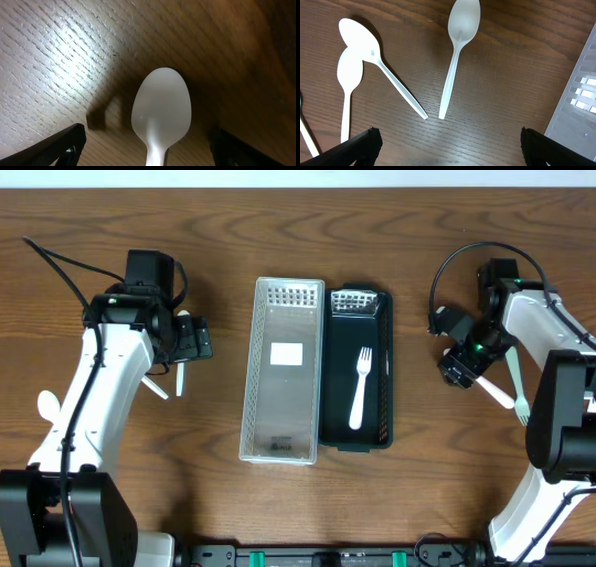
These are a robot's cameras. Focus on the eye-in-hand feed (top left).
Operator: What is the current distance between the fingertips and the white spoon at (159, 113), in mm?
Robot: The white spoon at (159, 113) is 25 mm away.
